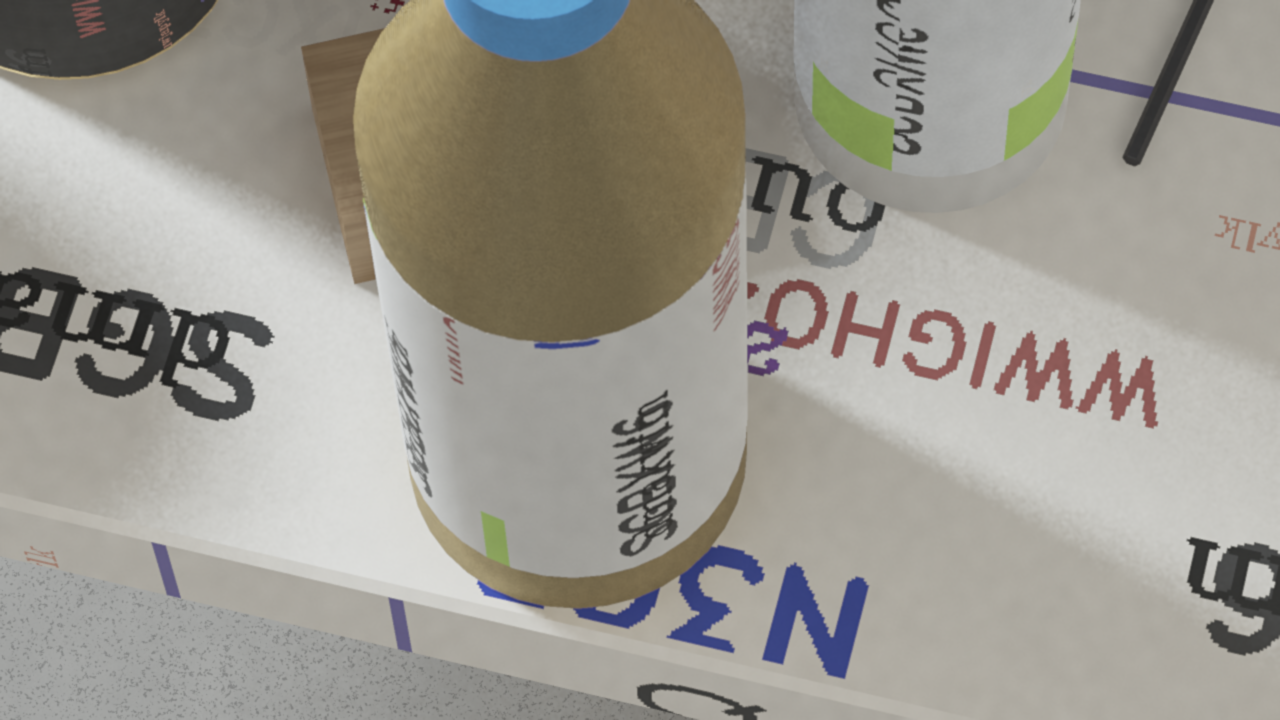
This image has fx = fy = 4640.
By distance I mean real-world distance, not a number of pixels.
the point at (331, 93) / the point at (1194, 600) distance: 189 mm.
camera range to the point at (517, 193): 734 mm.
the point at (331, 93) z-depth: 884 mm.
depth of the point at (750, 21): 918 mm.
proximity winner the point at (911, 162) vs the point at (375, 100): The point at (375, 100).
